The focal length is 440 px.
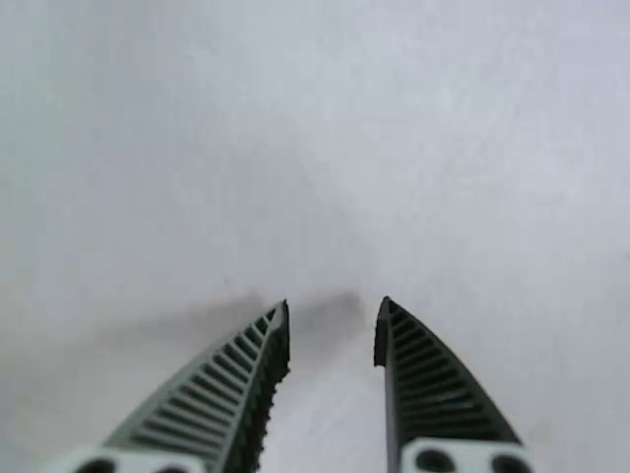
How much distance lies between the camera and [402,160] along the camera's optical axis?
139 mm

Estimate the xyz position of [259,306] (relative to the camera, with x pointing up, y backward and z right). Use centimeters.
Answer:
(-2.0, -13.0, -1.6)

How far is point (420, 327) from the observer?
0.111 metres

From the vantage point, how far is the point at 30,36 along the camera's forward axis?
0.411 feet

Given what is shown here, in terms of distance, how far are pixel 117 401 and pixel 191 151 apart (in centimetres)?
7.3

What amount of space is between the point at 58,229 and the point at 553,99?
0.159 meters

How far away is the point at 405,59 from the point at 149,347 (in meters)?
0.116

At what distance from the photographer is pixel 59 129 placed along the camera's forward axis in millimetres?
125

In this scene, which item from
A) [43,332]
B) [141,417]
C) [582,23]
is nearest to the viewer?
[141,417]

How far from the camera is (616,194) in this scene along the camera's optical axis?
5.89 inches

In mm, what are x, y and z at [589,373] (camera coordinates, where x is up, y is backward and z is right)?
(-44, -144, 89)

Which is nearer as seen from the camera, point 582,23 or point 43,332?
point 43,332

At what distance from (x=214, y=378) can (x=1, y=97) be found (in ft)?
0.326

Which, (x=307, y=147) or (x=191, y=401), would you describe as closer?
(x=191, y=401)

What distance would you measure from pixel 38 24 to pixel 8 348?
9.1 centimetres

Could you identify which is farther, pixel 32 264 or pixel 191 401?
pixel 32 264

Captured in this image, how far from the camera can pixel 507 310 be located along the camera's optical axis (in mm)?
141

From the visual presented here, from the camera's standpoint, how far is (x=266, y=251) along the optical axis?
5.18 inches

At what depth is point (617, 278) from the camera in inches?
5.82

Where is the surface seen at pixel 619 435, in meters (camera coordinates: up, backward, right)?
(-0.064, -0.145, 0.100)

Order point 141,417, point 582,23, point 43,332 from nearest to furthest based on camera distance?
point 141,417 < point 43,332 < point 582,23

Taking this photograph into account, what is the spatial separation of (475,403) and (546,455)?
0.078m

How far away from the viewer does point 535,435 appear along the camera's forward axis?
0.140 m
